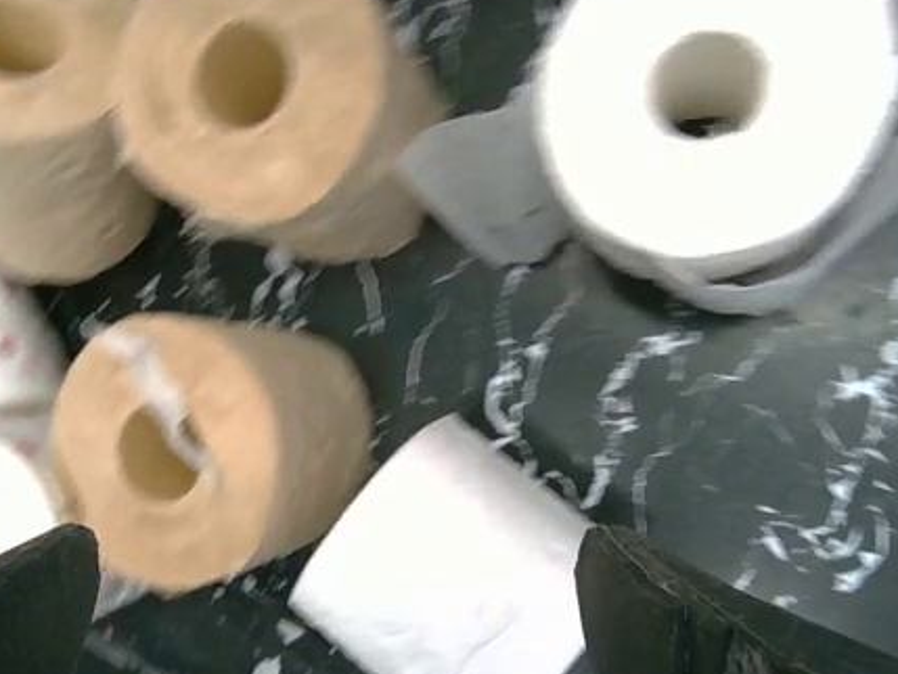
Gripper stays still; the plain white roll located at x=771, y=34 moves. Left or right in the image to align?
Options: right | left
=> left
In the frame, which way do you look from the plain white roll located at x=771, y=34 to find the loose-sheet roll located at x=208, y=438: down or up?
Options: up | down
=> down
Which direction, right or left, would a robot push the tan roll located at x=287, y=76 to get it to the plain white roll located at x=771, y=34?
Options: left | right
=> right
Quick one: in the image, is the loose-sheet roll located at x=208, y=438 right of the plain white roll located at x=771, y=34 or left of it?
Options: left | right
=> left
To get the tan roll located at x=287, y=76 to the loose-sheet roll located at x=208, y=438, which way does it have to go in the frame: down or up?
Options: up | down
=> down
